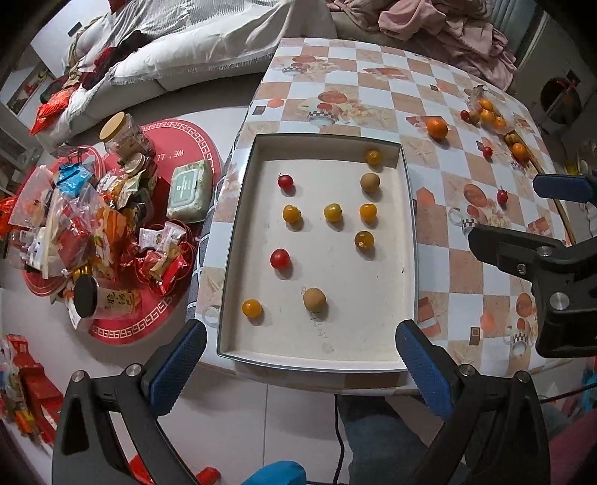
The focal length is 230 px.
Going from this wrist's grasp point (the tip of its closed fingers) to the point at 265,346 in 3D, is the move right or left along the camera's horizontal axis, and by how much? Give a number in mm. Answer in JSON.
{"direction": "left", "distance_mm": 41}

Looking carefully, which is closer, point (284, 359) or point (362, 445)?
point (284, 359)

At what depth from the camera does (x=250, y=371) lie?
0.251m

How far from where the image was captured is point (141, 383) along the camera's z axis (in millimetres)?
60

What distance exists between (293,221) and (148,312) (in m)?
0.464

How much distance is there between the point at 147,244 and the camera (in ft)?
1.467

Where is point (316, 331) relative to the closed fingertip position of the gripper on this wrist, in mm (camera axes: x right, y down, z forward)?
(18, 52, 120)

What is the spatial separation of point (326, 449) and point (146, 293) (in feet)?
2.769

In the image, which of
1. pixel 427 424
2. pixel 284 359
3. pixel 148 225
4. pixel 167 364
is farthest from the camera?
pixel 427 424

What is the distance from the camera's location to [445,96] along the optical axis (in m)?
0.344

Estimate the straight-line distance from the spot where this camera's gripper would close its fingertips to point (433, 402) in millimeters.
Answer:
87

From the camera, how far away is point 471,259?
10.41 inches

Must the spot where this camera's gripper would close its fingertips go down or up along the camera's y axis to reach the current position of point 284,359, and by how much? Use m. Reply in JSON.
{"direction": "down", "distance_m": 0.082}

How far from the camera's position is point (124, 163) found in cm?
55.8

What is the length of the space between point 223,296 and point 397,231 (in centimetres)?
22.4

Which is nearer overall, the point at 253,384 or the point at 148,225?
the point at 148,225

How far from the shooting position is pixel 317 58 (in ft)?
1.270

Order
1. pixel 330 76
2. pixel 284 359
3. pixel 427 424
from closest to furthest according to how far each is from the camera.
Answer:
pixel 284 359 < pixel 330 76 < pixel 427 424

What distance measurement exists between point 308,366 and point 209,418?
32.78 inches

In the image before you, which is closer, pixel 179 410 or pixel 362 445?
pixel 362 445

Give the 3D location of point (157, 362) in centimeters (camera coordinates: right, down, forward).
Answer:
(-5.7, 4.3, 7.1)

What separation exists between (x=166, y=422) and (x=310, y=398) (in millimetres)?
686

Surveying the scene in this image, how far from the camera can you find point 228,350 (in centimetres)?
24.1

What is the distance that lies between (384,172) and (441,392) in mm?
301

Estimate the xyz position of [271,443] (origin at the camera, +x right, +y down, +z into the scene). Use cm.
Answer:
(-11.4, 74.2, 67.7)

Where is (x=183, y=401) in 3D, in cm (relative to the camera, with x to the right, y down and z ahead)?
(-49.1, 61.6, 72.9)

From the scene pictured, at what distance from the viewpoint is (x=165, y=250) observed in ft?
1.468
